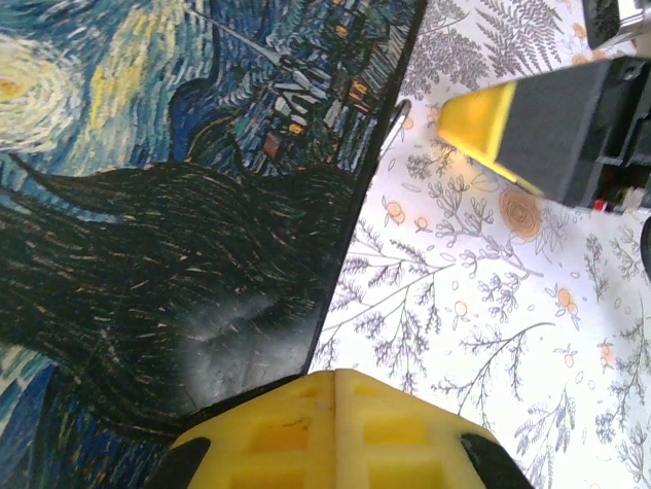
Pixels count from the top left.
Okay, how far behind the spot at pixel x=262, y=326 does the spot at pixel x=483, y=180 sit, in cm?
Answer: 18.1
So is the spot at pixel x=160, y=94 further from the camera than 20 cm, would you say?
Answer: No.
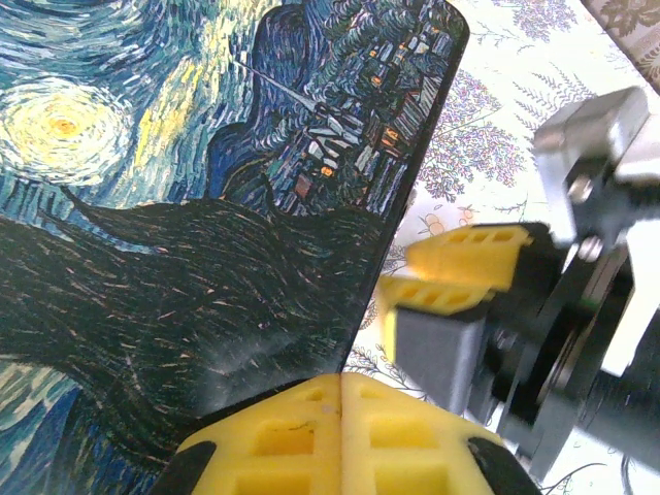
Okay, how far behind the spot at pixel x=163, y=365 does the spot at pixel x=255, y=202 sit, in cm?
Answer: 2.2
So is the spot at pixel x=38, y=188 further from the camera than 20 cm, would you say?
Answer: No.
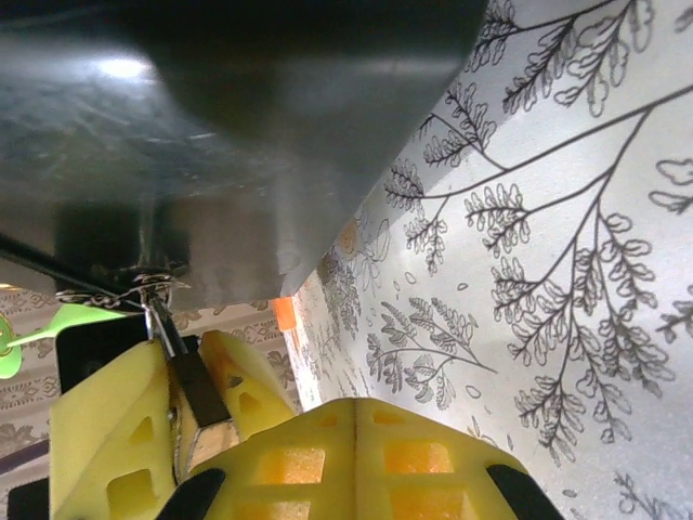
Okay, how far behind the spot at pixel x=422, y=470 does the spot at pixel x=413, y=285 sit, in cm?
Answer: 5.2
So is the spot at pixel x=191, y=248 further from the camera than 8 cm, would you say?
Answer: Yes.
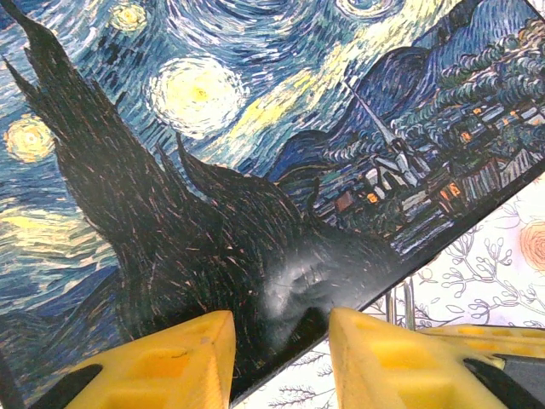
So is the spot at pixel x=42, y=146 further from the camera than 7 cm, would you say?
Answer: Yes.
